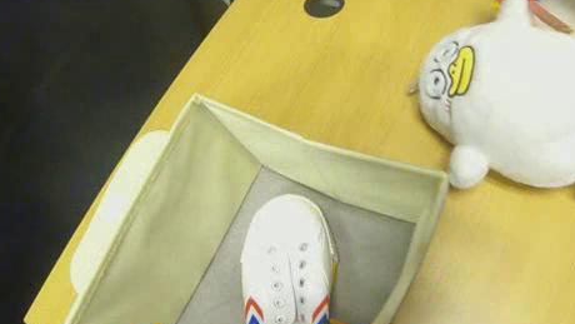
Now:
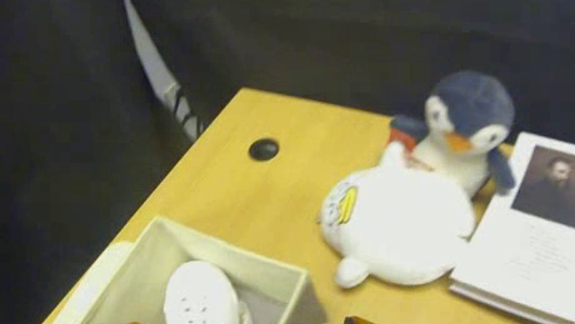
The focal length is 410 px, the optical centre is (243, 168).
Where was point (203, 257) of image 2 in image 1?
[267, 156]
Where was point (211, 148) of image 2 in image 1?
[255, 6]
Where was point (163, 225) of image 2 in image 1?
[204, 107]
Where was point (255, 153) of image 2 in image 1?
[312, 8]
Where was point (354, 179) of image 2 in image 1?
[465, 36]
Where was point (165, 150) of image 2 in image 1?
[196, 12]
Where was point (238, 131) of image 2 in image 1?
out of view
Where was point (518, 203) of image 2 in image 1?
out of view
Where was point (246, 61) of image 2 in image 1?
out of view
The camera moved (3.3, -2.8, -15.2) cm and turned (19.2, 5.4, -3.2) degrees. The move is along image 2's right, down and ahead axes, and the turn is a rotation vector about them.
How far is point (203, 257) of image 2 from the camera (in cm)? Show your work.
In image 1: (267, 156)
Lens distortion: too large to triangulate
Depth ≈ 48.4 cm
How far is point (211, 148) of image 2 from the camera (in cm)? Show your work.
In image 1: (255, 6)
Lens distortion: too large to triangulate
Depth ≈ 79.6 cm
